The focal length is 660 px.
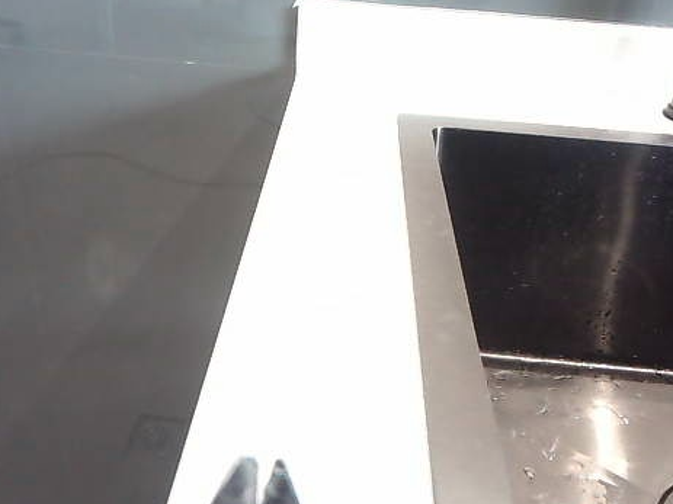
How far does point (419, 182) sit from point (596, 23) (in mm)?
306

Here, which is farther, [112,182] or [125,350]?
[125,350]

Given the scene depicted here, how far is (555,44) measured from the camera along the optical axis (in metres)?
0.581

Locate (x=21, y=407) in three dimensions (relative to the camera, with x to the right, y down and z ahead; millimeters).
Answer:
(-394, 194, 834)

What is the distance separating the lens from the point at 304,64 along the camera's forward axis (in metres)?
0.584

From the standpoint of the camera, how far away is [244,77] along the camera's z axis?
24.14 inches

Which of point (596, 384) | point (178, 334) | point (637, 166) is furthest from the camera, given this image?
point (178, 334)

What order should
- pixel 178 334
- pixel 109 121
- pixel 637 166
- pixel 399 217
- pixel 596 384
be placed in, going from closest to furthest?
pixel 399 217
pixel 637 166
pixel 596 384
pixel 109 121
pixel 178 334

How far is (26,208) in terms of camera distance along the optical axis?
69.0 centimetres

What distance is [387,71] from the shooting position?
58.9 cm

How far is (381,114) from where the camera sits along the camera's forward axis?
48.9cm

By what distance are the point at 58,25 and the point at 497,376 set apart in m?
0.495

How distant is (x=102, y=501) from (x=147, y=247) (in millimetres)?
420

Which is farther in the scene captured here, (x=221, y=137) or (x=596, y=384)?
(x=221, y=137)

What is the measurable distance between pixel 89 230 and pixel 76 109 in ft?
0.441

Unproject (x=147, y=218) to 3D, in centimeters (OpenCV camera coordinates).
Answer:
(-19.9, -3.5, 69.2)

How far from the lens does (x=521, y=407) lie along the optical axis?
0.521 meters

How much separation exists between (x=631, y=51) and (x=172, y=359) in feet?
1.926

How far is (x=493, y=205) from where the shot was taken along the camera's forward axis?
49.4 centimetres

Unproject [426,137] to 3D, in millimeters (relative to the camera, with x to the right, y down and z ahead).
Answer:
(61, -78, 445)

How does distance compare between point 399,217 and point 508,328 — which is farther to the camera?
point 508,328

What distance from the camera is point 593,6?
1.901ft

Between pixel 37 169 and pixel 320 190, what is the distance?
427 millimetres
